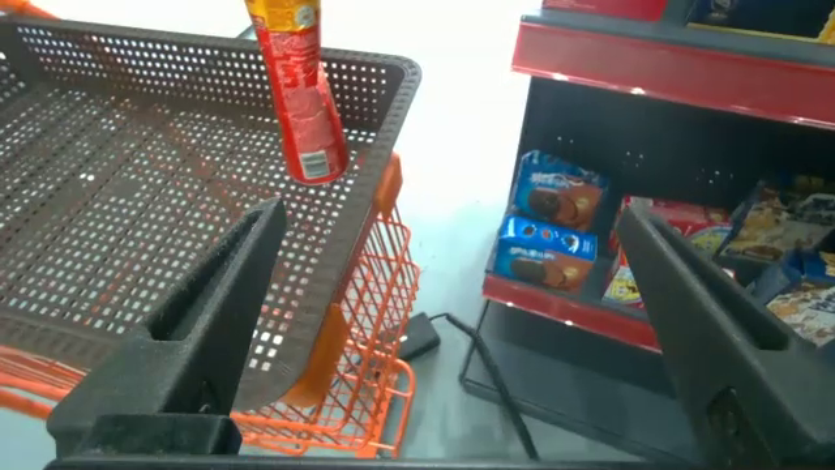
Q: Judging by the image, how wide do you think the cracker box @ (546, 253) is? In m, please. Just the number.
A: 0.141
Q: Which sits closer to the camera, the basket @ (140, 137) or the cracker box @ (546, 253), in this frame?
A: basket
